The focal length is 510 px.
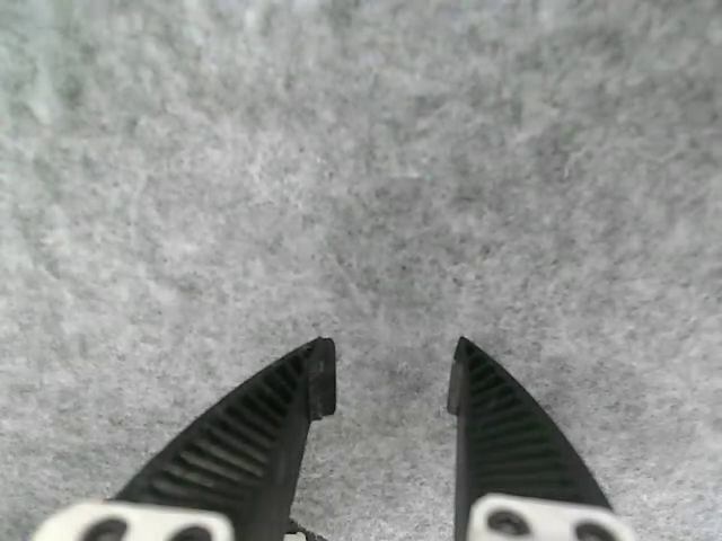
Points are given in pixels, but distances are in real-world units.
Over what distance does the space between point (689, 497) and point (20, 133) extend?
0.645 feet

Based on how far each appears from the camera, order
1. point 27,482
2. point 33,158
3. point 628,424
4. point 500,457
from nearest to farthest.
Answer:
1. point 500,457
2. point 33,158
3. point 628,424
4. point 27,482

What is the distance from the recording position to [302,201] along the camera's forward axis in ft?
0.367

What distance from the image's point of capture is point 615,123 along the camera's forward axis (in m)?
0.101

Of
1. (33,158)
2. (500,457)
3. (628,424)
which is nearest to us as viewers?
(500,457)

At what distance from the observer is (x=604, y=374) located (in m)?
0.130

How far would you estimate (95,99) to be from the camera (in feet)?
0.341

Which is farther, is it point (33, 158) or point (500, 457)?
point (33, 158)

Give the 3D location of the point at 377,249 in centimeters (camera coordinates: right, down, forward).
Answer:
(0.1, -0.5, 11.6)

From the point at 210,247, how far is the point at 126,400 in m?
0.057

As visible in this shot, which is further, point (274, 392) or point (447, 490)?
point (447, 490)

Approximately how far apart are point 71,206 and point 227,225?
3.5 centimetres

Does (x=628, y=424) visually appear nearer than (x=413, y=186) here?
No

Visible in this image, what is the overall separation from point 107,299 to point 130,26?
64 millimetres

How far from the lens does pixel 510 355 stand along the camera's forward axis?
0.129 m

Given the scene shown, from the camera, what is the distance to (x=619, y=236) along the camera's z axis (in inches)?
4.41

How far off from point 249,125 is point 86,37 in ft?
0.113

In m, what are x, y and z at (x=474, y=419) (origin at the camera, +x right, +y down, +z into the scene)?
(0.020, 0.029, 0.099)

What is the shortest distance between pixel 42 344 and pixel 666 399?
16.4cm

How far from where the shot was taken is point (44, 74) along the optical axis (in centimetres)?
10.2

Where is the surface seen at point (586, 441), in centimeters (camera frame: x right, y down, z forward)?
(5.9, 4.7, 14.0)

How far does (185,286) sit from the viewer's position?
0.124 meters

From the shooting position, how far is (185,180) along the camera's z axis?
0.364 ft
